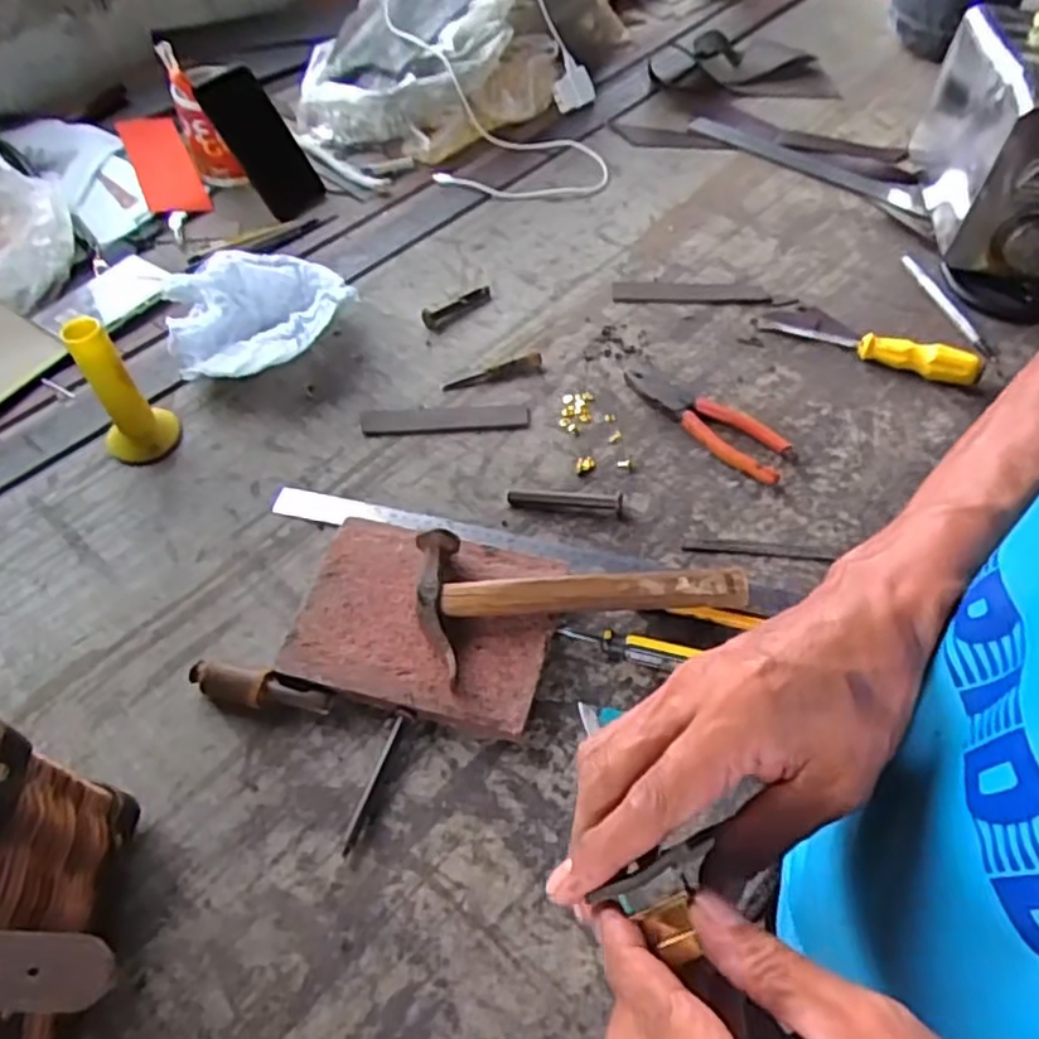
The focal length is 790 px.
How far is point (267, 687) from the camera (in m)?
0.535
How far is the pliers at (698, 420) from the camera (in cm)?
69.2
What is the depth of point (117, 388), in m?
0.629
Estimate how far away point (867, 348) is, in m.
0.715
